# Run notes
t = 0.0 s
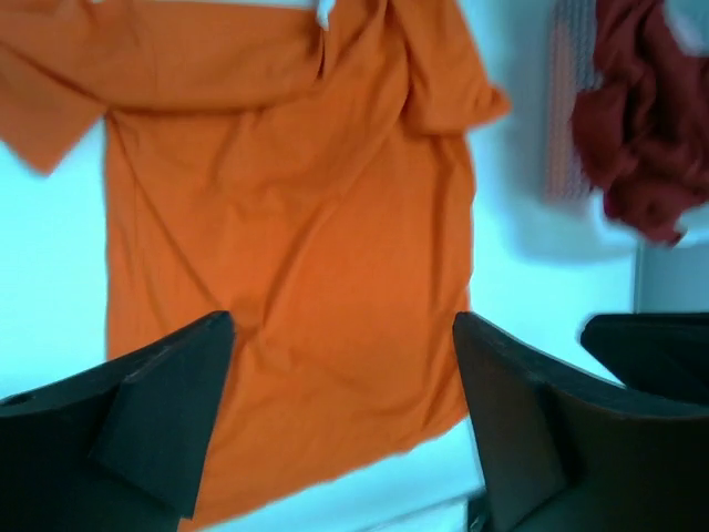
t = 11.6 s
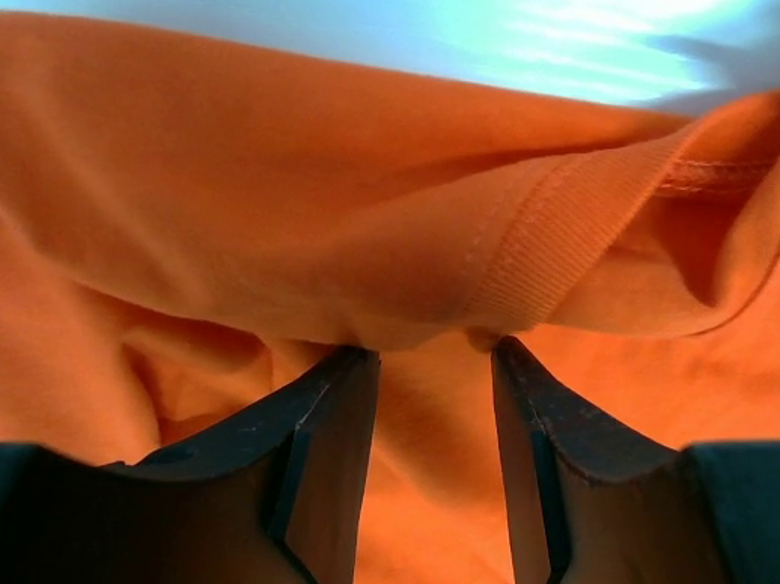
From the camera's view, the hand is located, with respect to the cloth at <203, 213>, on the right.
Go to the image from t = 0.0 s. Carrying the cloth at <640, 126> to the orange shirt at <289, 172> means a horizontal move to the left in the frame.
